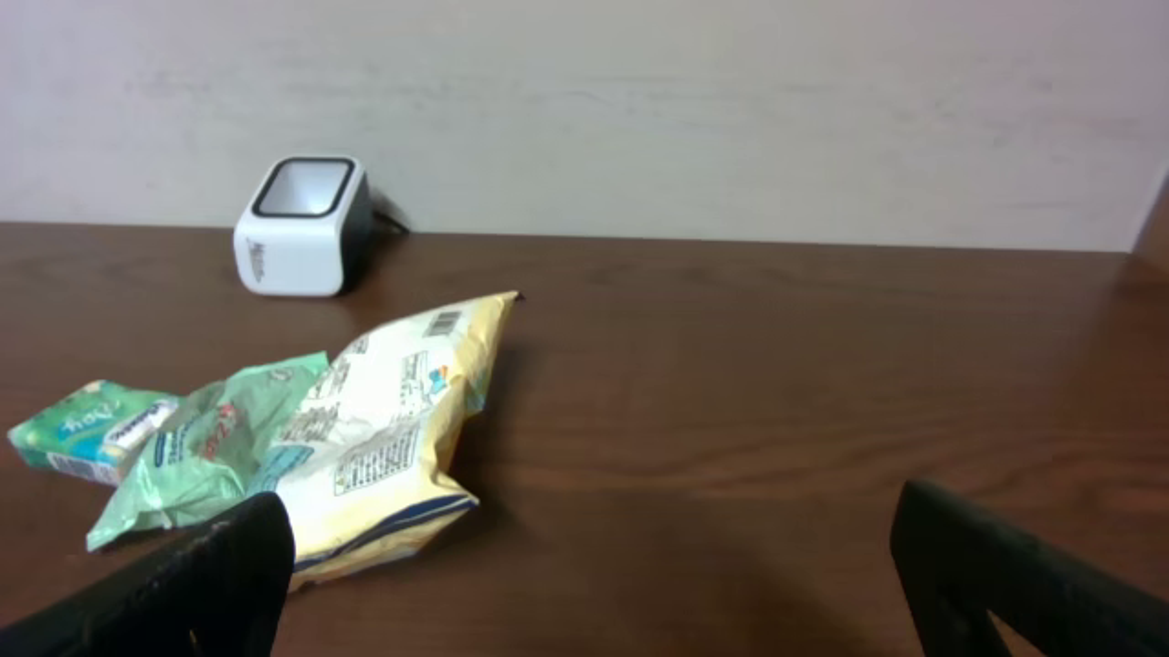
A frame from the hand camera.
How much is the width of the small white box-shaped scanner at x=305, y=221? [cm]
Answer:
I'd say 10.6 centimeters.
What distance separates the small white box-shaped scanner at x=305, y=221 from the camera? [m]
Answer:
Somewhere near 0.470 meters.
